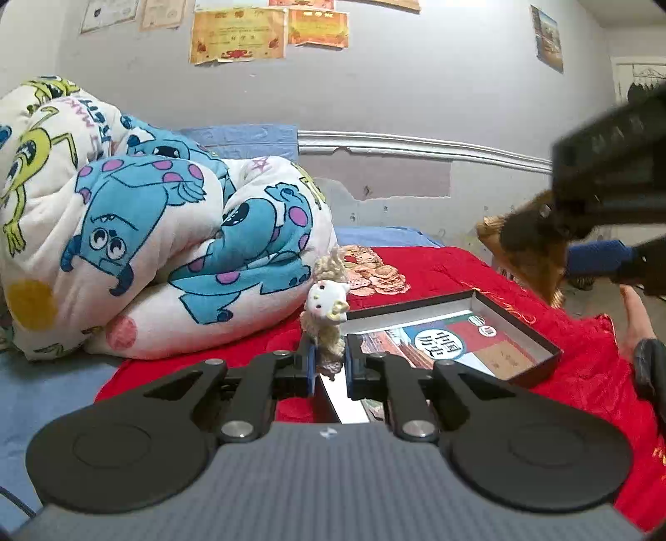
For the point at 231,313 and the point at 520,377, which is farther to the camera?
the point at 231,313

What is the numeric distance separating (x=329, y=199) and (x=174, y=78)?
0.815 m

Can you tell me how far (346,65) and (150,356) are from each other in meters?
1.225

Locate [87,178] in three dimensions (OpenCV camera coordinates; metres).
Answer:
(-0.342, -0.122, 0.328)

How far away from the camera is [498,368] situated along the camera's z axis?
361 millimetres

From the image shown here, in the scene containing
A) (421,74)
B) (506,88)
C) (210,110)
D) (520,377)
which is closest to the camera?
(520,377)

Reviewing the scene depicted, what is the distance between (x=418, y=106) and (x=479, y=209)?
2.008 feet

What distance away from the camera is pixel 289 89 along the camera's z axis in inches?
42.12

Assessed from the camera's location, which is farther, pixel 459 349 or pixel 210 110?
pixel 210 110

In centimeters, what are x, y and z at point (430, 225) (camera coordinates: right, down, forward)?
(47.6, -18.5, 140.1)

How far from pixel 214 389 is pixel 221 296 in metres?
0.357

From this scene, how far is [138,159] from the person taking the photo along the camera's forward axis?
0.402 meters

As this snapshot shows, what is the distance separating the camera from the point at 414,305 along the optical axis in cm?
48.5

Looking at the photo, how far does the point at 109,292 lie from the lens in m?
0.334

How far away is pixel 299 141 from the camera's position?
114.7 cm

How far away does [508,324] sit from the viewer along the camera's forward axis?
1.416ft

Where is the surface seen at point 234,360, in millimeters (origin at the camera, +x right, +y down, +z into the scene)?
(-129, 132, 398)

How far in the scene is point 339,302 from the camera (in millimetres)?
134

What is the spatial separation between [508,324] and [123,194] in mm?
608

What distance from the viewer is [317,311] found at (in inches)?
5.21

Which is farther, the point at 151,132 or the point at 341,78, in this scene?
the point at 341,78

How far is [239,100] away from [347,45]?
1.658ft

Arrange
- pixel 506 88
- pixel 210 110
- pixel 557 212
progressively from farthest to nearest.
pixel 506 88
pixel 210 110
pixel 557 212
